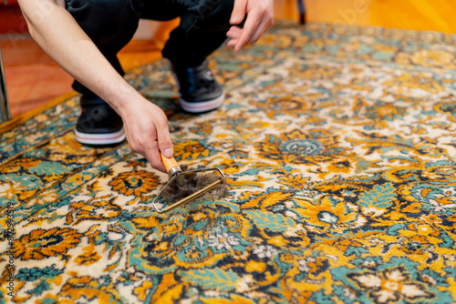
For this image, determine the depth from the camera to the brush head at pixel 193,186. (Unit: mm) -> 1113 millimetres
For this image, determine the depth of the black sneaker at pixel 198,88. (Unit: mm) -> 1425 millimetres
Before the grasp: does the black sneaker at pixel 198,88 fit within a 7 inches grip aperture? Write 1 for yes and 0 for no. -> 1
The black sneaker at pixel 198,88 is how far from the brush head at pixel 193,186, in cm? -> 36.8 centimetres
